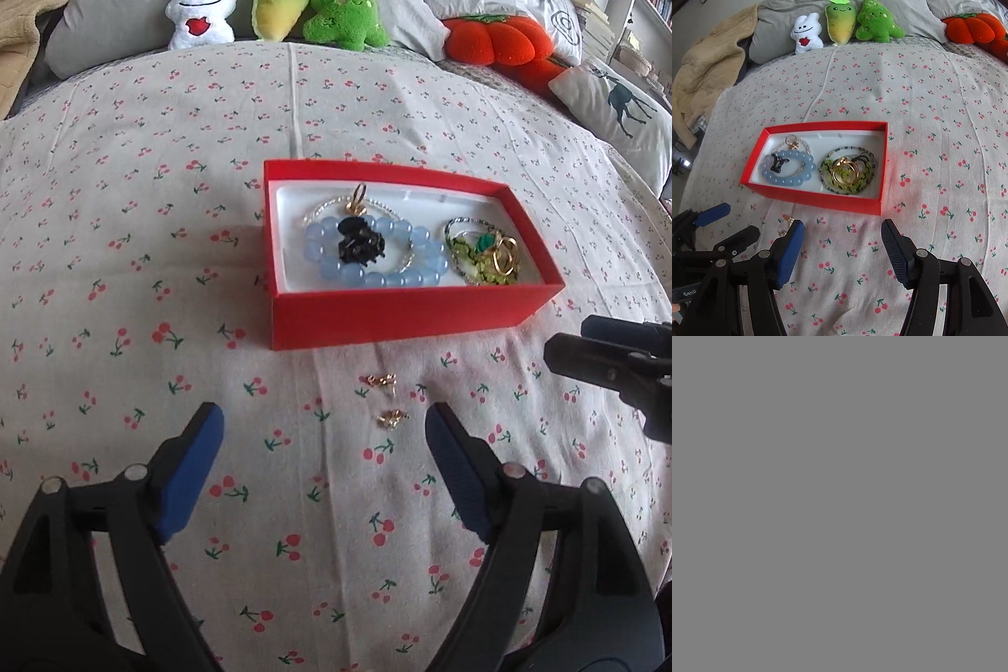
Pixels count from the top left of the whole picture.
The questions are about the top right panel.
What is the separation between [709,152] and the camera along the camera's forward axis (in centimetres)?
37.0

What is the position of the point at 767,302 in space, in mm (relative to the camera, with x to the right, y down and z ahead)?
(-29, 51, 41)

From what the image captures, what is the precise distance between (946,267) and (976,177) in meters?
0.162

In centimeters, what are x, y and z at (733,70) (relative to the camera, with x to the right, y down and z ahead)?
(-53.8, -51.4, 56.3)

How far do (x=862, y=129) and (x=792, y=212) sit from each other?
0.461ft

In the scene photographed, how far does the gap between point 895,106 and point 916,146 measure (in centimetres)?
8.6

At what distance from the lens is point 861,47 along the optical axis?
0.323m

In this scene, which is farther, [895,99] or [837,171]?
[895,99]

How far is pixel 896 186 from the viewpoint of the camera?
184 mm

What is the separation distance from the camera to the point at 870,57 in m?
0.299

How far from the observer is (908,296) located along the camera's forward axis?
11.3 cm

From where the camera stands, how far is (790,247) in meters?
0.083

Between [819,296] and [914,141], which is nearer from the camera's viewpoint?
[819,296]

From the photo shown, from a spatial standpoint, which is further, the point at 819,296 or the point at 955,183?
the point at 955,183

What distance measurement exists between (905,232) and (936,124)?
16.4 centimetres

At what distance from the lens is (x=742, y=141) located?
0.320 meters

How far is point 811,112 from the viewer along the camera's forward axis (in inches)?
11.07
